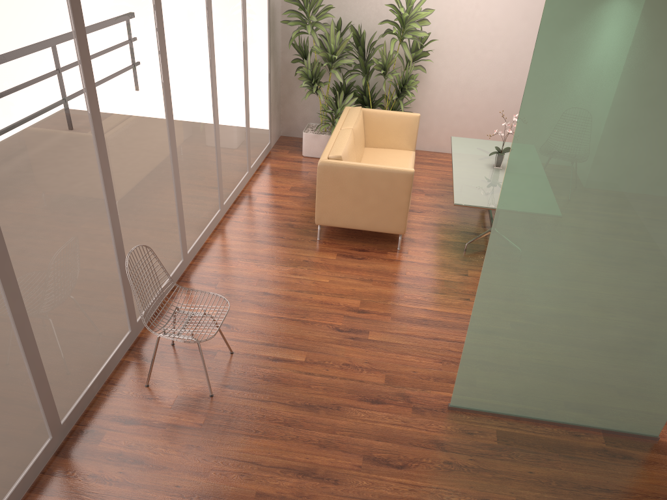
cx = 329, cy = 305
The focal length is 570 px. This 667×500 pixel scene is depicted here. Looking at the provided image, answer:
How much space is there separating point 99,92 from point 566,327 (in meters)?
2.99

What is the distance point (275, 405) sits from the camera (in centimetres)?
373

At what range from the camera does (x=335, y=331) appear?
4.41 m

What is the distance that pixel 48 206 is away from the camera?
9.69 feet

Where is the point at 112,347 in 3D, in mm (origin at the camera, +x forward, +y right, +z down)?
(3858, -1456, 283)

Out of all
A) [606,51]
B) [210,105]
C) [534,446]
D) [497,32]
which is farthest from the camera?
[497,32]

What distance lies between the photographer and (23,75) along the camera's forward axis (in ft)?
8.64

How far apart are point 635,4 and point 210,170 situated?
3776 mm

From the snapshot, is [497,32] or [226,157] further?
[497,32]

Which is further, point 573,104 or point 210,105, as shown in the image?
point 210,105

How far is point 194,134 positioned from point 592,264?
3305 mm

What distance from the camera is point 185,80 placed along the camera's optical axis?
4.47 metres

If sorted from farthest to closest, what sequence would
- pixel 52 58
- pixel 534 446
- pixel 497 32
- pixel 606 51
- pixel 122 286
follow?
pixel 497 32, pixel 122 286, pixel 534 446, pixel 52 58, pixel 606 51

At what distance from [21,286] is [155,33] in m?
2.06

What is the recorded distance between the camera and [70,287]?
128 inches

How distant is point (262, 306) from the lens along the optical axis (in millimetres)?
4625

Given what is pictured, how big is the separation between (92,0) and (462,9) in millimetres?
5029

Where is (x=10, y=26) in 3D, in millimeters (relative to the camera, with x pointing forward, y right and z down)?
(2514, -1392, -1223)

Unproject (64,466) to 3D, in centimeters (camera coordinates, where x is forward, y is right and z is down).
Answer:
(325, -150, 91)

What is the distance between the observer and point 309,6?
6.44 m

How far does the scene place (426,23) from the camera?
21.1 ft

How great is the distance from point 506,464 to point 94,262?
276cm
